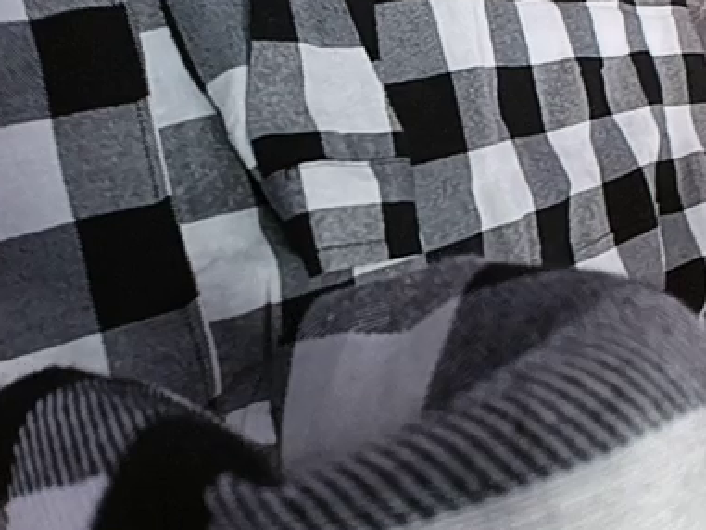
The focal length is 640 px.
The estimated depth of the spot at pixel x=8, y=340 from the camera is 7.3 inches.
Of the spot at pixel x=184, y=364 and the spot at pixel x=642, y=121, the one nearer the lens is the spot at pixel x=184, y=364.
Measured point to point, the spot at pixel x=525, y=121 and the spot at pixel x=642, y=121 are 4.9 inches apart.
The spot at pixel x=217, y=89 sits 9.1 inches from the camera.
The z-distance from the camera to the spot at pixel x=525, y=121 is 13.3 inches.
